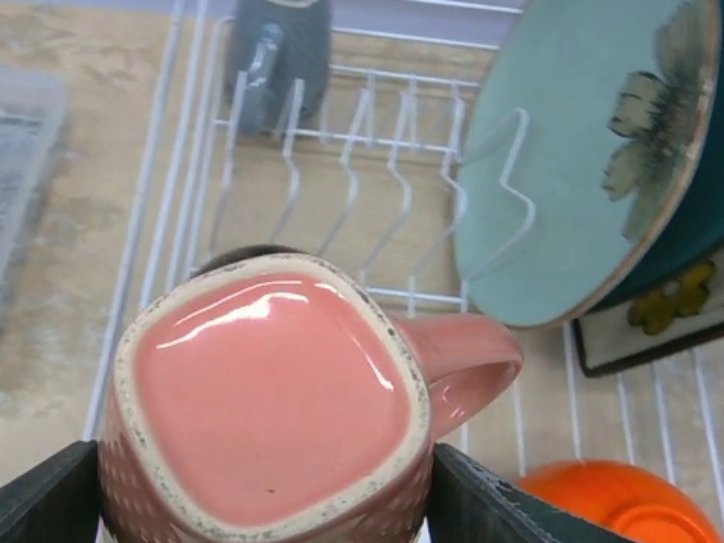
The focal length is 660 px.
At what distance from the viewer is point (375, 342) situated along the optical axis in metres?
0.117

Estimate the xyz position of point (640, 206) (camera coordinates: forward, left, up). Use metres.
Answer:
(0.294, -0.115, 0.027)

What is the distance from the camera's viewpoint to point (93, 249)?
0.398 m

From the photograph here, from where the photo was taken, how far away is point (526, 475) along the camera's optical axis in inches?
15.01

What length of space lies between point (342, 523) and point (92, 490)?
2.06 inches

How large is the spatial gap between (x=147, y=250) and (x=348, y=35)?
237 mm

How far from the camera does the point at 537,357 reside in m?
0.413

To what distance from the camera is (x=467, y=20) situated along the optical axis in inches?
20.55

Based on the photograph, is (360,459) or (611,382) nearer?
(360,459)

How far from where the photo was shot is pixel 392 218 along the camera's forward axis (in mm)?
444

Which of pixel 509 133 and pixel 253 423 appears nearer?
pixel 253 423

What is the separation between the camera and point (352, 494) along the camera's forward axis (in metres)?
0.101

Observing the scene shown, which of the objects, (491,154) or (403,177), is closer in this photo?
(491,154)

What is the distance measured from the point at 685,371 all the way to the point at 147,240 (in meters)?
0.343

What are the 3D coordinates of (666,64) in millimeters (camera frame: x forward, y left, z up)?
(301, -128, 87)

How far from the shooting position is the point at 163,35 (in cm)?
48.8

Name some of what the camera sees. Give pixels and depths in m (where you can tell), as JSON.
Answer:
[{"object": "orange bowl", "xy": [631, 516], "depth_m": 0.296}, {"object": "white wire dish rack", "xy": [185, 145]}, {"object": "round pale green plate", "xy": [578, 130], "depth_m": 0.350}, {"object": "salmon-pink mug", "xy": [273, 404], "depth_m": 0.108}, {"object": "grey-blue mug", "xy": [285, 29], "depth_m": 0.368}]
